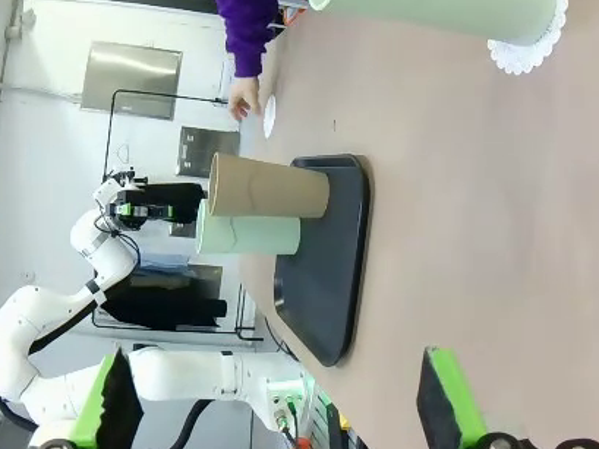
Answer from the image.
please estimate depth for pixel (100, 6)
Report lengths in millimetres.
4226 millimetres.
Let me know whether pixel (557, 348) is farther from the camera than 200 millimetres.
Yes.
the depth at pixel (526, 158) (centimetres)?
34.8 centimetres.
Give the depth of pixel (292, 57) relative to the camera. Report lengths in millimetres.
1000 millimetres.
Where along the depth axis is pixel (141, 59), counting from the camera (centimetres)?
432.5 centimetres.
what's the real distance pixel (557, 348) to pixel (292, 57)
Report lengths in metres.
0.825 metres.
